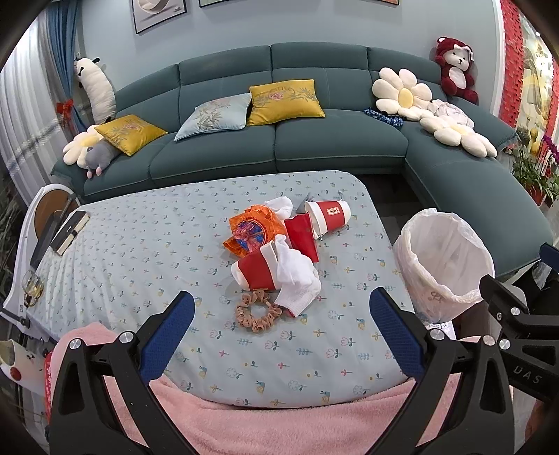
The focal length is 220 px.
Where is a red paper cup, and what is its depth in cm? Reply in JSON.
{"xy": [255, 271], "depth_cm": 36.2}
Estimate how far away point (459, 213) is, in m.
0.570
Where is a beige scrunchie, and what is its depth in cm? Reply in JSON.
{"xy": [245, 320], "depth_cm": 32.5}
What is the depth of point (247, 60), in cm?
118.0
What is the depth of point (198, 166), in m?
0.997
